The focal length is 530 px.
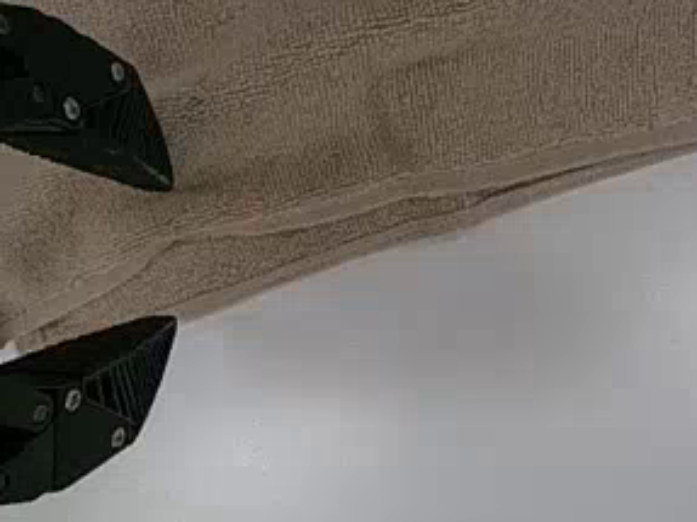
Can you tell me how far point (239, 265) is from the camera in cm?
23.2

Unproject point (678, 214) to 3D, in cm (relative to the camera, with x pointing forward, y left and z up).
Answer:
(23.3, -14.9, 2.1)

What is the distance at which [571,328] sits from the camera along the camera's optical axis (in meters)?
0.249

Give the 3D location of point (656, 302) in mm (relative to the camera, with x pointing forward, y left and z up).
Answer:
(246, -146, -20)

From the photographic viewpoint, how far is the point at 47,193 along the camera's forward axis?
9.08 inches

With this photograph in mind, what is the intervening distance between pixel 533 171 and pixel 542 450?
0.146 m

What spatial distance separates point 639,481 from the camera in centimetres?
27.8

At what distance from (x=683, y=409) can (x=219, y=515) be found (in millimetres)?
244

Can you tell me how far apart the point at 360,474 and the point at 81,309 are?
0.515 ft

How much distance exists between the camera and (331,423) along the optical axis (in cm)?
25.9

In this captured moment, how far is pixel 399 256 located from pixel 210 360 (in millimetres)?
100

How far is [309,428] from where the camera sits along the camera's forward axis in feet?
0.851

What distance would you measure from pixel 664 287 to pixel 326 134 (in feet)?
0.565

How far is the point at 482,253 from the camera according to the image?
0.235 m

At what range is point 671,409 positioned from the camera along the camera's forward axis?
26.5 cm

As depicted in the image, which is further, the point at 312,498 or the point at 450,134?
the point at 312,498

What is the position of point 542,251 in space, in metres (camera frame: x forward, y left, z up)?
(0.236, -0.088, 0.004)

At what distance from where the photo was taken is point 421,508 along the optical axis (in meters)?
0.278

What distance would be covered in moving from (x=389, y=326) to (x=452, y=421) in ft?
0.202
